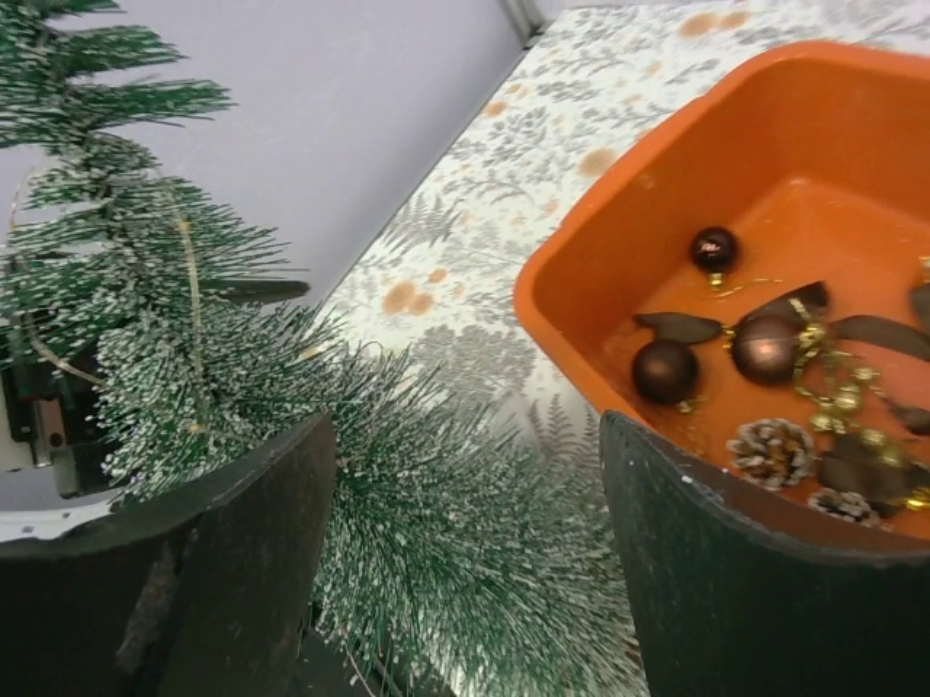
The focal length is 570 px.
Operator: Is the tray near <611, 189> right of the gripper or left of it?
Robot: right
Operator: how far do I still have to push forward to be even with the tray near <611, 189>
In centimeters, please. Number only.
Robot: 27.8
